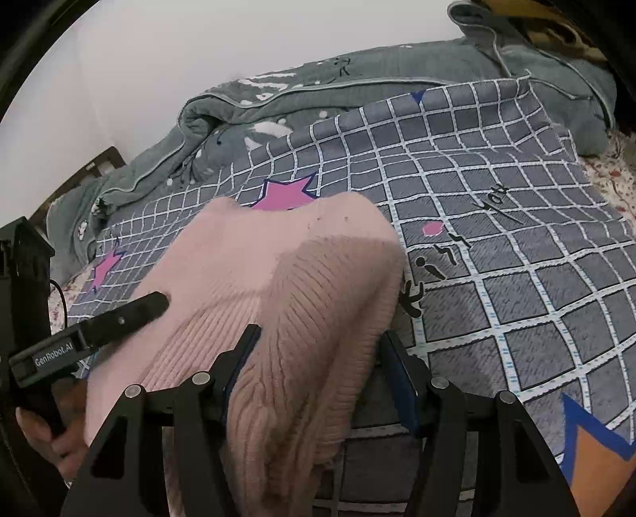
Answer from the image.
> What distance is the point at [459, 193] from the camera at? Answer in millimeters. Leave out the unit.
205
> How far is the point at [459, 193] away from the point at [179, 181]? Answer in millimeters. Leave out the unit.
536
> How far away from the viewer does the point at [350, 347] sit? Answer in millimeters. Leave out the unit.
101
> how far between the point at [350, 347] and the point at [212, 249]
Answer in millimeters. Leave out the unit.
141
